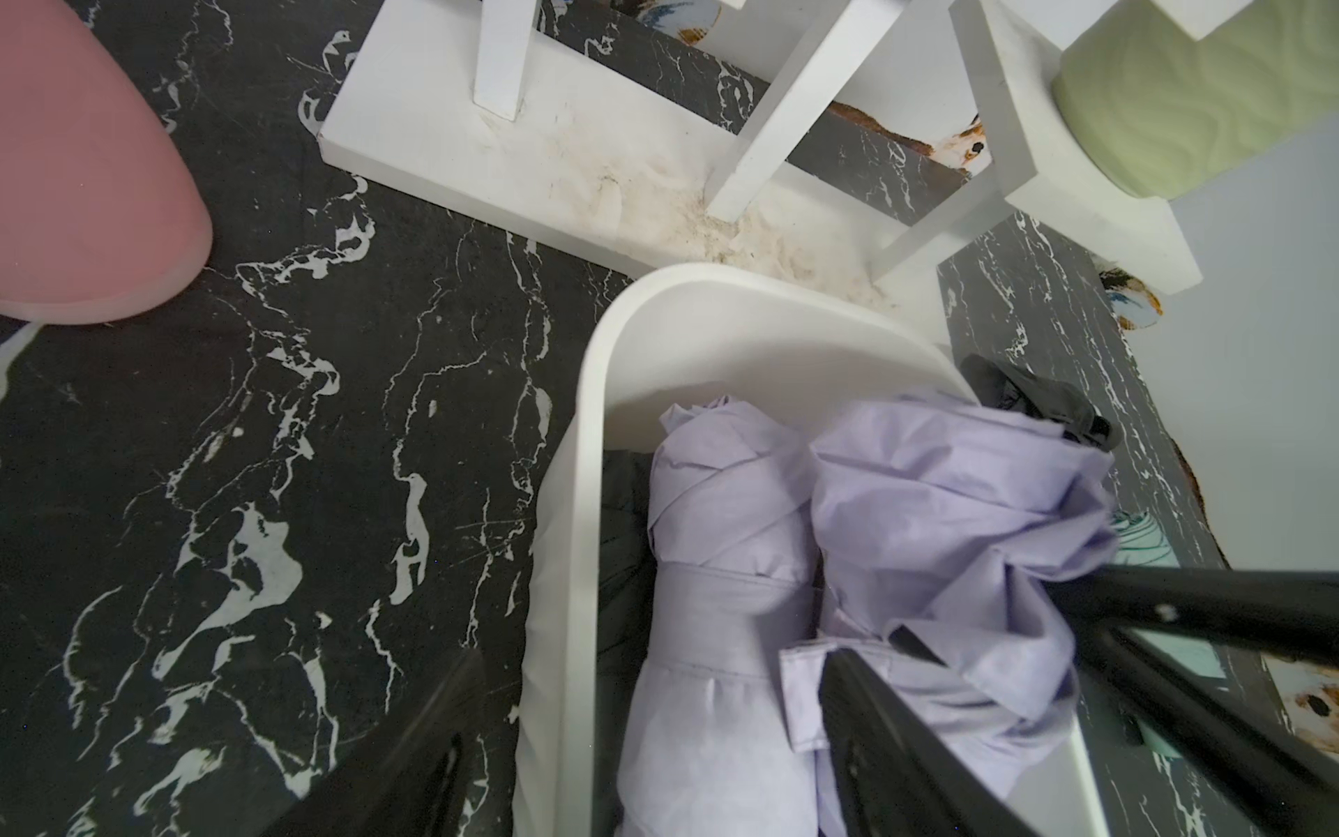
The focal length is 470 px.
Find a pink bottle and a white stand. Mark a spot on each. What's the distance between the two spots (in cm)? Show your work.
Pink bottle: at (104, 219), depth: about 15.6 cm
White stand: at (848, 30), depth: about 22.2 cm
Difference across the image: about 29.8 cm
Depth difference = 22.2 - 15.6 = 6.6 cm
Distance = sqrt(difference across the image^2 + depth difference^2) = sqrt(29.8^2 + 6.6^2) = 30.5 cm
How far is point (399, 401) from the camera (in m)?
0.221
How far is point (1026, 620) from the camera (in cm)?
10.6
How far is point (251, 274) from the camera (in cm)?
21.2
